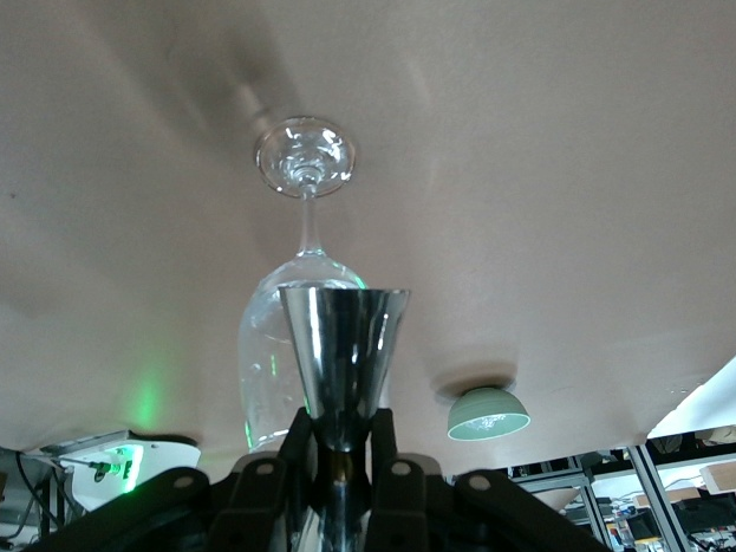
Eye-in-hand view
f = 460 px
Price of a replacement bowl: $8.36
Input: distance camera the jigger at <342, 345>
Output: From the lens, the jigger at <342, 345> is about 0.122 meters away.
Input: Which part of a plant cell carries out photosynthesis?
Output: The chloroplast
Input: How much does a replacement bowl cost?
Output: $8.36
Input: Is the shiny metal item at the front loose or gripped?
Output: Gripped by black fingers
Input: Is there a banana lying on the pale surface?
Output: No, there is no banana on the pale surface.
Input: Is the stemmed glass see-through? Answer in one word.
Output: Yes
